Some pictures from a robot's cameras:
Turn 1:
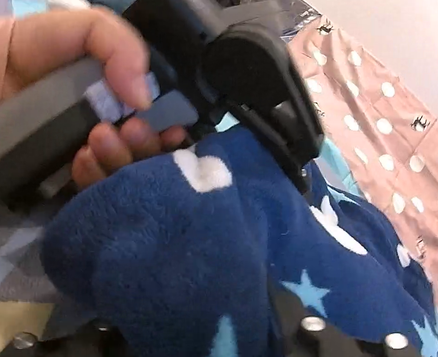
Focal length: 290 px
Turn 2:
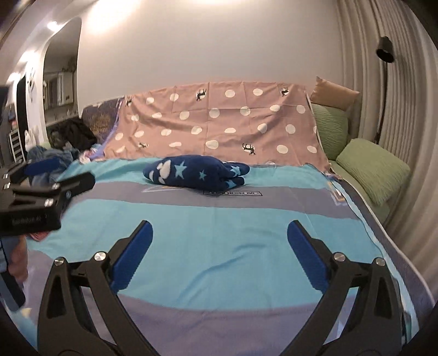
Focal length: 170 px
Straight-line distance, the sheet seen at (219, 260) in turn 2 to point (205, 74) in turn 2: 124.2 cm.
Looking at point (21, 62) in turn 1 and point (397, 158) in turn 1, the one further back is point (397, 158) in turn 1.
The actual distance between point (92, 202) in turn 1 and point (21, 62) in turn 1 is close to 8.3 cm.
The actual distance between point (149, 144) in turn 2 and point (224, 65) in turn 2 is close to 80.2 cm.
